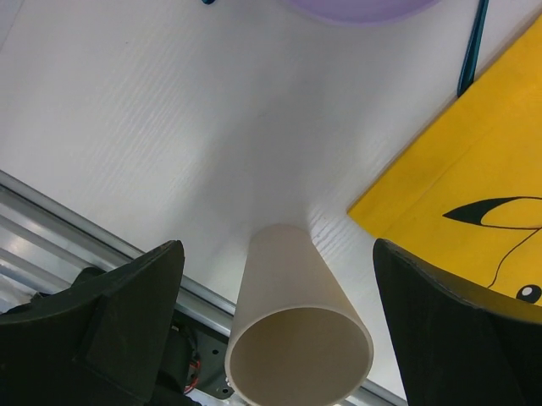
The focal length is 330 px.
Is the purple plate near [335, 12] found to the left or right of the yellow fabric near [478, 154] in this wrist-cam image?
left
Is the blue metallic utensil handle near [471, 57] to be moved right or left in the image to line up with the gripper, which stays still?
left
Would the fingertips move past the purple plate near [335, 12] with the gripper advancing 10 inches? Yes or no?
yes
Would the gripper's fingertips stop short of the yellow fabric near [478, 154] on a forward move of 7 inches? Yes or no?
no
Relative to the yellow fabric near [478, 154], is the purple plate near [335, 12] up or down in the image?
up
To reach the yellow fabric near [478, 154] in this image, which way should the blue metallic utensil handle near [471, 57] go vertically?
down
